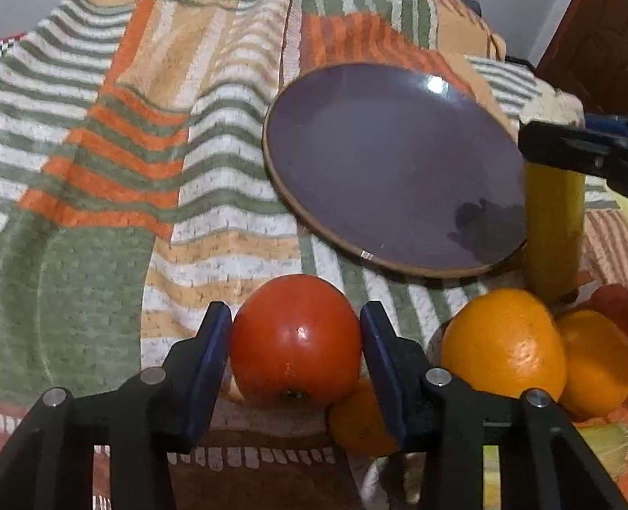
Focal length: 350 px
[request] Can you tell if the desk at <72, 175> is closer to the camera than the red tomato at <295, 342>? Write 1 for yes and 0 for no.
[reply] 0
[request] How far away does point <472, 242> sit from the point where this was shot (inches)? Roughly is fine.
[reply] 7 in
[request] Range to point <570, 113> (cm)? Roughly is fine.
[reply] 13 cm
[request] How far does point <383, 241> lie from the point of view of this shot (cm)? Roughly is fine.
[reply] 18 cm
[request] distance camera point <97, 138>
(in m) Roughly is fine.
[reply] 0.17 m
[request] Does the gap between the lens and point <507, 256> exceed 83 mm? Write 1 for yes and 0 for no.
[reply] 1
